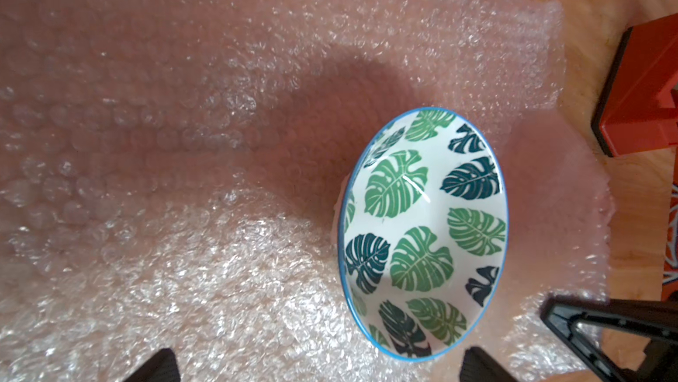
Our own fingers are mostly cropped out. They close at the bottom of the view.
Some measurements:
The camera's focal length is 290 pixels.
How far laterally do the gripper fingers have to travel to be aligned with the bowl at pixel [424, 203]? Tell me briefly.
From here, 7.5 cm to the right.
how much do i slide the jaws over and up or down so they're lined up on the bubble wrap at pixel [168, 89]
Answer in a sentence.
I'd say 6.9 cm to the left and 6.8 cm up.
